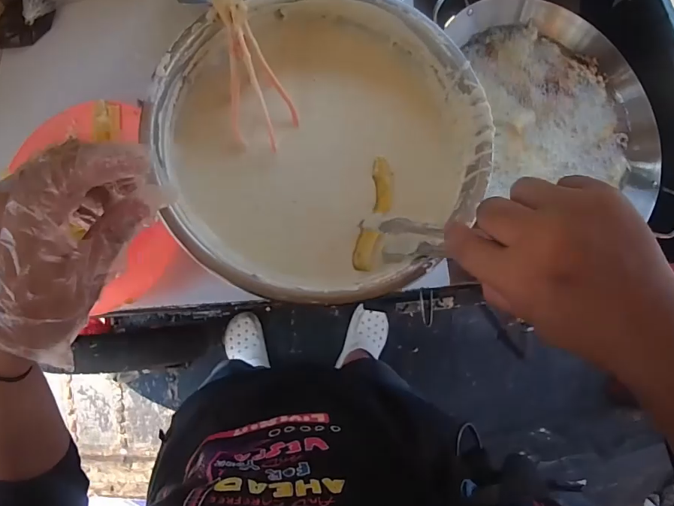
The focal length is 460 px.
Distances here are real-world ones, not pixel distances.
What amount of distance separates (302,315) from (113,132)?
3.448 ft

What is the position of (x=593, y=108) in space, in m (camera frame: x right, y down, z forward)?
(0.437, -0.252, 0.675)

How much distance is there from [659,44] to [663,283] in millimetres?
757

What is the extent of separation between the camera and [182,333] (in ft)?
3.494

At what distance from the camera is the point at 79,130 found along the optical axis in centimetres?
42.1

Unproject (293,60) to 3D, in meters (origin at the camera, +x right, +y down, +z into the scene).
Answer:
(-0.040, -0.186, 0.416)

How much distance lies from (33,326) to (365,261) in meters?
0.280

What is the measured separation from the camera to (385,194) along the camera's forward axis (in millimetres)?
422

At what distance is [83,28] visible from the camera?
452 millimetres

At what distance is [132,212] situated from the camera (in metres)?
0.248

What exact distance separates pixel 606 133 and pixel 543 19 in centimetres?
23.1

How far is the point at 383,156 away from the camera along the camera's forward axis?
1.390 ft

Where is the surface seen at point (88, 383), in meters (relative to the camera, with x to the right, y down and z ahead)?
(-0.825, 0.423, 1.328)

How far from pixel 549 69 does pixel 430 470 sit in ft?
2.154

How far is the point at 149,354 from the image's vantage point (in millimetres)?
984

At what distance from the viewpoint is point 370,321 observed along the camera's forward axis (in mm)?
1404

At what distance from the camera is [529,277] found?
22.2cm
